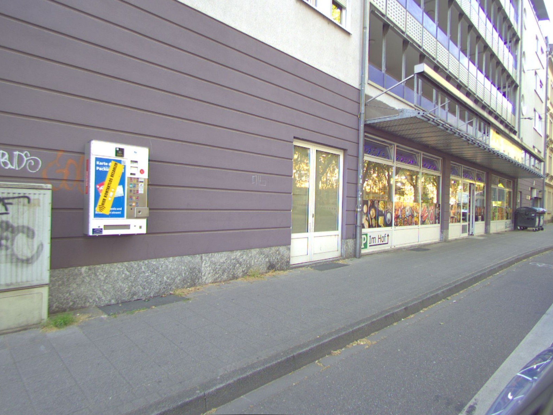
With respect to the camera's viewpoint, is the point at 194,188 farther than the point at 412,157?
No

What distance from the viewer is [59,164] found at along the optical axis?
366cm

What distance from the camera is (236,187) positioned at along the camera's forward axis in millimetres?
5561

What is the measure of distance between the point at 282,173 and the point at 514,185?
2183 cm

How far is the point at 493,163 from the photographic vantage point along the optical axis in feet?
57.7

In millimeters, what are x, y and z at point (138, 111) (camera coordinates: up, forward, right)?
(1192, 4286, -1772)

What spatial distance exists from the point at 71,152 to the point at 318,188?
4.95 metres

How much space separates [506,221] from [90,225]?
23.0 metres

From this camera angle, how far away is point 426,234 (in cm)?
1192

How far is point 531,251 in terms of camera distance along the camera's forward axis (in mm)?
11434

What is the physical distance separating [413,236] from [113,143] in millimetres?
9726

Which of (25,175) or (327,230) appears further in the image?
(327,230)

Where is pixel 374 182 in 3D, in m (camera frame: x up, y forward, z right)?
(2.01, 28.96, 8.02)

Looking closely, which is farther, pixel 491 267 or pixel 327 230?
pixel 491 267

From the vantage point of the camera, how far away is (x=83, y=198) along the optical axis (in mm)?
3840

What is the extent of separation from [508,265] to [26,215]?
10.4 m

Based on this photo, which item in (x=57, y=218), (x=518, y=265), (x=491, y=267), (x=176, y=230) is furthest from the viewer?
(x=518, y=265)

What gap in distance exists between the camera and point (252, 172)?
5802mm

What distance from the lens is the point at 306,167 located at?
23.3 ft

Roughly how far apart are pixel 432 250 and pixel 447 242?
98.9 inches

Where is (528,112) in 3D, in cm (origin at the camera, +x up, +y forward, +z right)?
(616, 2433, 1695)

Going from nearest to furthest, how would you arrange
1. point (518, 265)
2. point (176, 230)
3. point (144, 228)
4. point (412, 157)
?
point (144, 228) → point (176, 230) → point (518, 265) → point (412, 157)

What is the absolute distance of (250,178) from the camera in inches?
227
